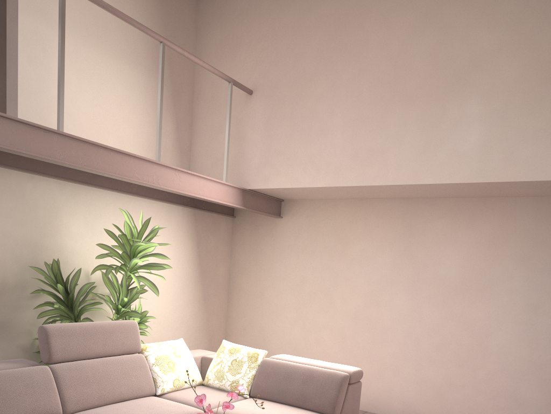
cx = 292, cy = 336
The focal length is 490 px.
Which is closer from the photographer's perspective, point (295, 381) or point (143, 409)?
point (143, 409)

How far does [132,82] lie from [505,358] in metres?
4.37

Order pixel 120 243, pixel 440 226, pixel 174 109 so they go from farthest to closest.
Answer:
1. pixel 174 109
2. pixel 440 226
3. pixel 120 243

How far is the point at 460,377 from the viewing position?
186 inches

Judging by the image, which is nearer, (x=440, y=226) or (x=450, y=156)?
(x=450, y=156)

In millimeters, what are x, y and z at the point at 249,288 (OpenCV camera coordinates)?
(-515, -598, 5971)

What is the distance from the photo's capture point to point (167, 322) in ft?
17.5

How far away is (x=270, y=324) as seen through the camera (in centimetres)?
585

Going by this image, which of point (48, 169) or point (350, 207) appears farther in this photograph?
point (350, 207)

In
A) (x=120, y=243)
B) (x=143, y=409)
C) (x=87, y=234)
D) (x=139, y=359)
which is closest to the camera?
(x=143, y=409)

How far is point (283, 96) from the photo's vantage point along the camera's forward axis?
4.75 meters

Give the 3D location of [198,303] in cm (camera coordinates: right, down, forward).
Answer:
(-109, -40, 572)

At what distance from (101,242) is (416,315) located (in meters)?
3.10

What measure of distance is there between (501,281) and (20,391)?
396 cm

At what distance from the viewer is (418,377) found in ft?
16.2

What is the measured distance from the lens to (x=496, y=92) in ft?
12.3

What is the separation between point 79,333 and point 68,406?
1.74ft

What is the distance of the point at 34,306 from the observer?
4.04m

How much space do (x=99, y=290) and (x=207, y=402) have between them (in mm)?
1716

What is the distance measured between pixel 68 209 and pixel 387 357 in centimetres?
332

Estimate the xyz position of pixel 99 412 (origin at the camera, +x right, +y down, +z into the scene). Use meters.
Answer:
(-1.28, 0.50, 3.25)

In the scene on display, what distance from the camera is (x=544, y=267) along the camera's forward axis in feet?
14.0

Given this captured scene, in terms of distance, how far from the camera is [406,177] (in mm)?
4174
